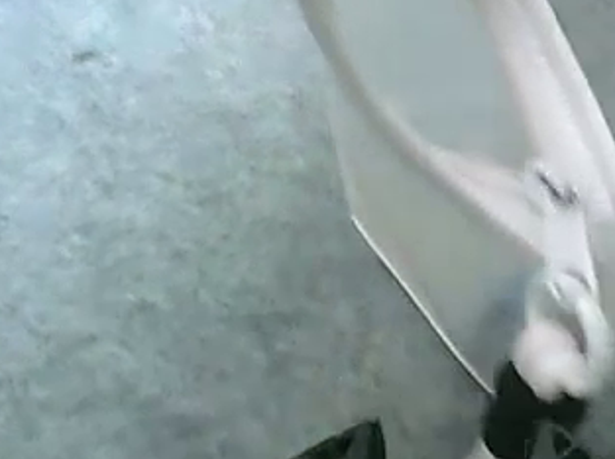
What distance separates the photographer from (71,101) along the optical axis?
492mm

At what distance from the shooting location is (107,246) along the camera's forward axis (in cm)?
41.7

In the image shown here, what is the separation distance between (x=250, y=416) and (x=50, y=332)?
0.091 meters

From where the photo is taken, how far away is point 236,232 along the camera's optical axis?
1.403 feet

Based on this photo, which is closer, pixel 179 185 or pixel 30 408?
pixel 30 408

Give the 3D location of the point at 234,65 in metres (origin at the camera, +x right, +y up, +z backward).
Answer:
(-0.040, 0.093, -0.523)

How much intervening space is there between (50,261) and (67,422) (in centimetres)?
8.4

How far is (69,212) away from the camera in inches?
16.96

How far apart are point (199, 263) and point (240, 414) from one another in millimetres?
84

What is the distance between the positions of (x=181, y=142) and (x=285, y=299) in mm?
118

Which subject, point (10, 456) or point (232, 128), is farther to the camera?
point (232, 128)

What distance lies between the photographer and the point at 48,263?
40.9 centimetres

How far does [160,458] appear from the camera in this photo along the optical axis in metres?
0.343

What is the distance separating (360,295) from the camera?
1.324 feet

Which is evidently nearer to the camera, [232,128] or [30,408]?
[30,408]

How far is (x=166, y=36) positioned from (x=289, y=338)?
23.5 cm

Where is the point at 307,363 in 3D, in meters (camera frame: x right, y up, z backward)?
(0.000, -0.057, -0.375)

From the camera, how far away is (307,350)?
14.96 inches

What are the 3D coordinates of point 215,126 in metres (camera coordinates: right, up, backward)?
(-0.048, 0.054, -0.483)

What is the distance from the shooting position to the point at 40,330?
1.255ft

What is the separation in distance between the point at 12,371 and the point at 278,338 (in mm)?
103
